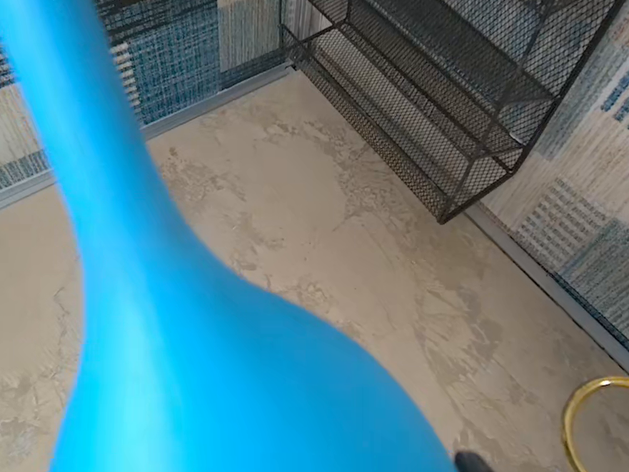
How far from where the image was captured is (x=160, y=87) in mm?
708

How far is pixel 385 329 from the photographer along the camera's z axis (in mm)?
562

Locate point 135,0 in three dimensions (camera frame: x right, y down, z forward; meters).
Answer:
(-0.230, -0.281, 0.587)

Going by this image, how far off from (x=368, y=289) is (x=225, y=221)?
0.19m

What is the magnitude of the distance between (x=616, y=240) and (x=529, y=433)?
219 mm

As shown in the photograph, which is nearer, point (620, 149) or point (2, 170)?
point (620, 149)

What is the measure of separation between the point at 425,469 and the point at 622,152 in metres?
0.54

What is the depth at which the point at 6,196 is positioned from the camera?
61.3 centimetres

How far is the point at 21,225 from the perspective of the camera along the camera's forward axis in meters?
0.57

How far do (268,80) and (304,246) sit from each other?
29.4 cm

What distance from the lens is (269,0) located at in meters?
0.73

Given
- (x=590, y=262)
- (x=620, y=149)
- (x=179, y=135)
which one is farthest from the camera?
(x=179, y=135)

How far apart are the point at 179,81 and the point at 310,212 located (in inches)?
11.67

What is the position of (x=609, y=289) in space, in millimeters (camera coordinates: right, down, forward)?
(338, 57, 594)

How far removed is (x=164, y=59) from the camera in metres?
0.68

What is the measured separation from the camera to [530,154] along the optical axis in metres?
0.60

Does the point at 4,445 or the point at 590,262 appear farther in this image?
the point at 590,262

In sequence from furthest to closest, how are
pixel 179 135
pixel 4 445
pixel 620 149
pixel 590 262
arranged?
pixel 179 135
pixel 590 262
pixel 620 149
pixel 4 445

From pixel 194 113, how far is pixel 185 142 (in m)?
0.06

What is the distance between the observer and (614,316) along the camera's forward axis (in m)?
0.60

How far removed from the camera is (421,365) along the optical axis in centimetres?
54.5

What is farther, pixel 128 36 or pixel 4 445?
pixel 128 36

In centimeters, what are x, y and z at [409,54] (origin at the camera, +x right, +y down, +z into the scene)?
(11.9, -21.9, 62.5)
